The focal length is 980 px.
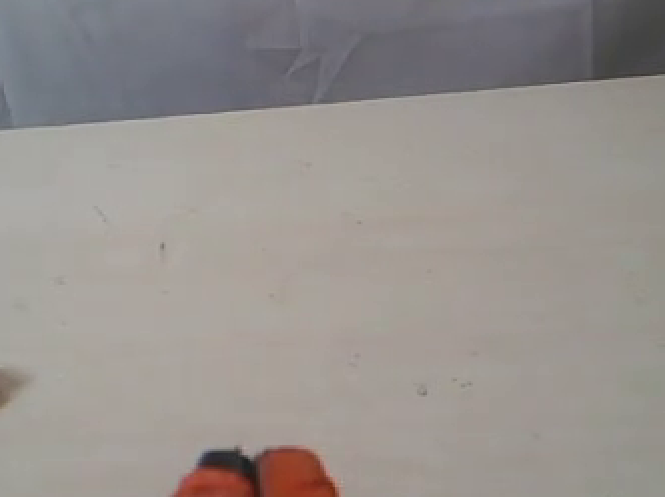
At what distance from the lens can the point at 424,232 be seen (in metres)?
0.534

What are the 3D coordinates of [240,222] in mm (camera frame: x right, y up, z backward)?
(-52, 15, -557)

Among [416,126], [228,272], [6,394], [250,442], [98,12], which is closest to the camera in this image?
[250,442]

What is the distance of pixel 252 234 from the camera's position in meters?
0.543

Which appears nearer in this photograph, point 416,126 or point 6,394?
point 6,394

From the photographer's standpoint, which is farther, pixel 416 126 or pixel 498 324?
pixel 416 126

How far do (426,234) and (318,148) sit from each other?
5.06 inches

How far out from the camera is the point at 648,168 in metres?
0.581

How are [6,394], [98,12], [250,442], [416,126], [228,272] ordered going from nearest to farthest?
[250,442], [6,394], [228,272], [416,126], [98,12]

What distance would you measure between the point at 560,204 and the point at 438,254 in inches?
3.30

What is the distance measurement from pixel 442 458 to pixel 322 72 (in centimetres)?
47.3

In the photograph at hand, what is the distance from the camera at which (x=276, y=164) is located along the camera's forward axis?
616 mm

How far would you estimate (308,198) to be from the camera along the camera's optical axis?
1.887 feet

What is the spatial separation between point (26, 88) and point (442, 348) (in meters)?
0.502

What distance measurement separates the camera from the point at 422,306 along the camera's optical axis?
47.6 centimetres

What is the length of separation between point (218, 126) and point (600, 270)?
11.38 inches

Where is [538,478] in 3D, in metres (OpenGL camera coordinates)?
(0.077, -0.086, -0.376)

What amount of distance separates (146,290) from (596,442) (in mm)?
233

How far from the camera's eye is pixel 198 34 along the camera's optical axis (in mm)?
782

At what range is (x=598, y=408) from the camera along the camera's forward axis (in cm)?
40.8

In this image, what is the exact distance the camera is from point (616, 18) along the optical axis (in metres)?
0.778

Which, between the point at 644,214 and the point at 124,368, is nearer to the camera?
the point at 124,368

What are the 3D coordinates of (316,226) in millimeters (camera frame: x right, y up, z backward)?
(-9, 12, -547)
